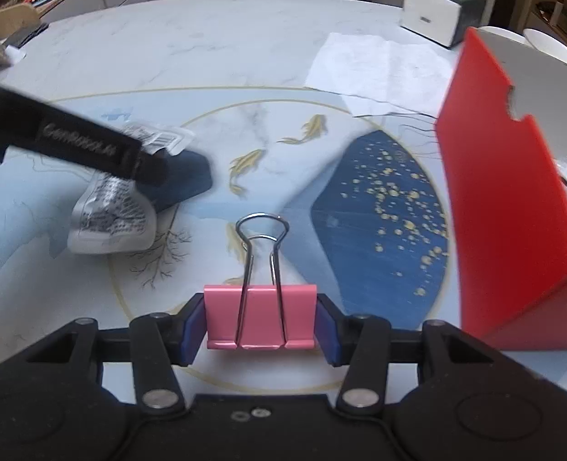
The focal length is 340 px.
> farther from camera: point (248,70) or point (538,206)?
A. point (248,70) B. point (538,206)
A
> Let me know the depth of point (190,53).
A. 357 cm B. 77 cm C. 166 cm D. 36 cm
D
> Estimate how far point (213,174) lies from point (28,68) in the physical scene.
A. 43 cm B. 24 cm
A
> Tell me the distance from the viewpoint to point (507,138).
A. 11 cm B. 8 cm C. 16 cm
C
> I'd like the distance from the camera to point (28,68).
A. 395 cm B. 83 cm C. 181 cm D. 38 cm
D
> What is the distance between the camera and point (213,174)?
A. 12 cm B. 25 cm
B
> Work out how far point (104,400) is from the camera's viewpoint.
A. 3 cm B. 5 cm
B
> Distance between point (507,138) and point (248,70) please
A. 15 cm B. 9 cm C. 27 cm D. 5 cm
C
